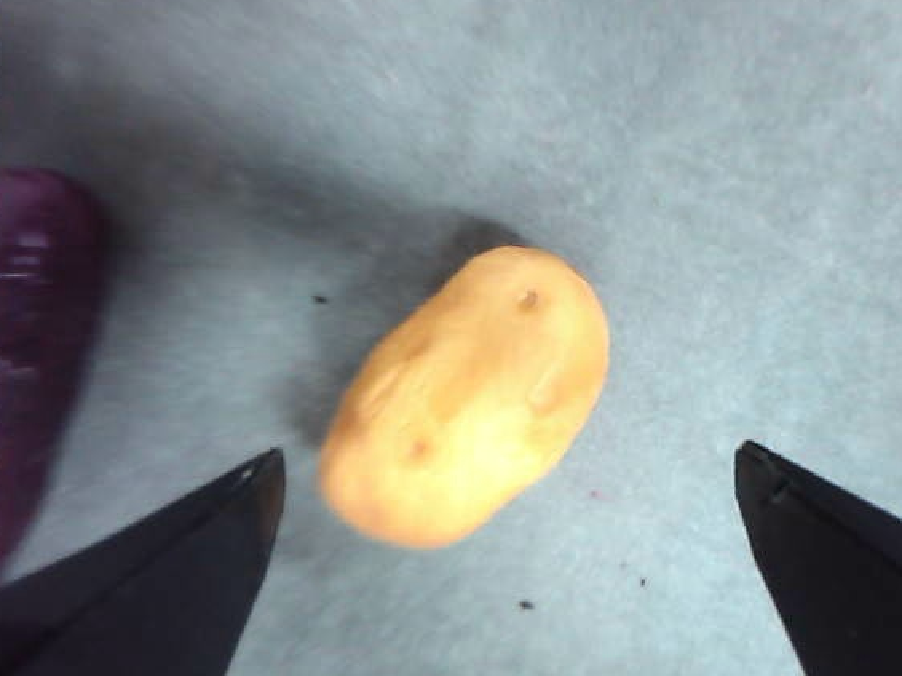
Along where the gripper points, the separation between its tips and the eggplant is 7.7 centimetres.
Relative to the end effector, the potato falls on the left.
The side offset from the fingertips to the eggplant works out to 13.5 centimetres left.
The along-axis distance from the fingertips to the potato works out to 5.5 centimetres.
